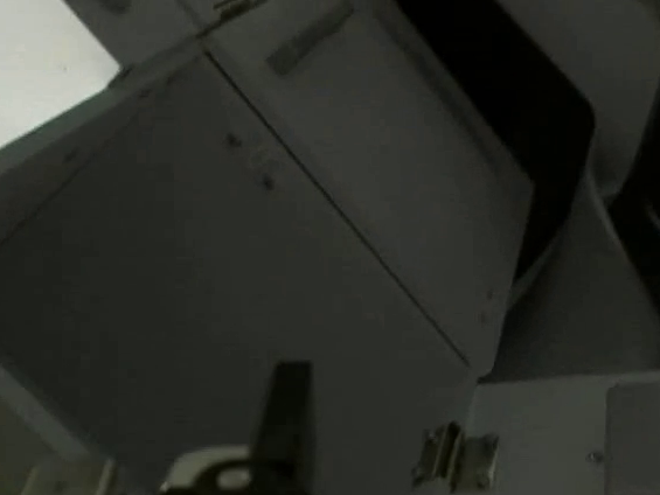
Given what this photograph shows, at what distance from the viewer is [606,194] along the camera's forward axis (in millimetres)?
615

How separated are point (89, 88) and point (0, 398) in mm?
179

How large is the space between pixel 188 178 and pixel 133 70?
0.055 m

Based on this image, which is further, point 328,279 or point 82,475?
point 328,279

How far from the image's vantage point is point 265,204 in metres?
0.428

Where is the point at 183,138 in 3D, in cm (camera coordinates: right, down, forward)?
(-6.7, -5.0, 40.6)

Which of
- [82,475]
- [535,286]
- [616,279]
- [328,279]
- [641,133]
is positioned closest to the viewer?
[82,475]

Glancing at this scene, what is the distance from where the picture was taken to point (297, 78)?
0.513 metres

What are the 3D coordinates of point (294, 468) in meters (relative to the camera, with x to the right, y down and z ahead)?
(-0.005, 0.032, 0.123)

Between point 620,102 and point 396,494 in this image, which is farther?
point 620,102

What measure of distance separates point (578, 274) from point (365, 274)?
0.197 metres

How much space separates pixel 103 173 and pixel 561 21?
1.086 feet

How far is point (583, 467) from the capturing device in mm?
407

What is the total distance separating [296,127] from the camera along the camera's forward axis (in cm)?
48.4

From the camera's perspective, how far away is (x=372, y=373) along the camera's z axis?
0.423 metres

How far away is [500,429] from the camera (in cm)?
45.6

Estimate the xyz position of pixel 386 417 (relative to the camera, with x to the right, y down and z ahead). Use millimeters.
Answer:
(27, 83, 412)

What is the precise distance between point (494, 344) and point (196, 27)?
0.253 meters

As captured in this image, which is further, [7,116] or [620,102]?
[620,102]

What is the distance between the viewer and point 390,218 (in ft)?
1.680

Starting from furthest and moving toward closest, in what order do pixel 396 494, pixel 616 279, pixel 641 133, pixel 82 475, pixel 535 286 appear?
1. pixel 535 286
2. pixel 641 133
3. pixel 616 279
4. pixel 396 494
5. pixel 82 475

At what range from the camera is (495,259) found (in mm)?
598
